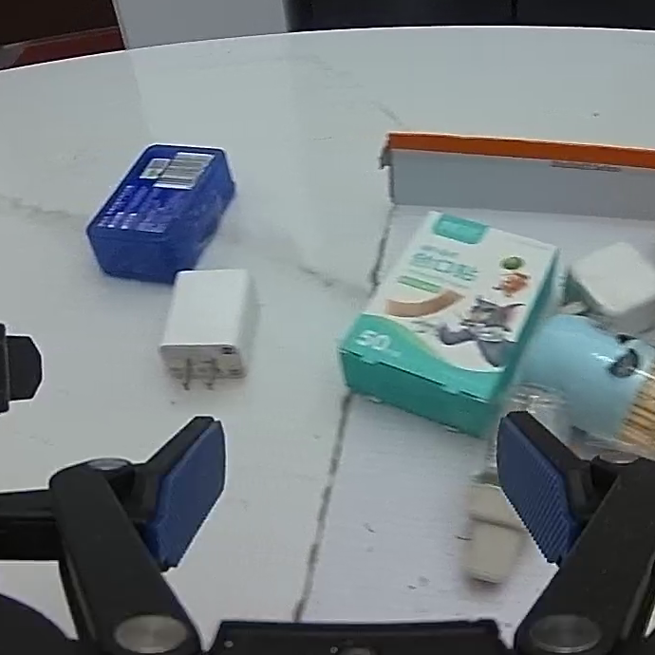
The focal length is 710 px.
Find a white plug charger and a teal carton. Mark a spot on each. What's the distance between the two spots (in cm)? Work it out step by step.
White plug charger: pixel (209, 327), depth ≈ 32.8 cm
Teal carton: pixel (449, 321), depth ≈ 30.7 cm
Gap in the image plane ≈ 10.9 cm
Depth gap = 32.8 - 30.7 = 2.1 cm
Total distance = sqrt(gap in the image plane^2 + depth gap^2) = sqrt(10.9^2 + 2.1^2) = 11.1 cm
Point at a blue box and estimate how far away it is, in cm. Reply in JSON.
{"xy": [161, 212], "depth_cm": 37.9}
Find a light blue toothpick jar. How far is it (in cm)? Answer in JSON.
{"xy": [620, 383], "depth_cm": 26.0}
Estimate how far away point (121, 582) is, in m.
0.07
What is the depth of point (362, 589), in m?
0.25
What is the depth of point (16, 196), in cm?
46.7
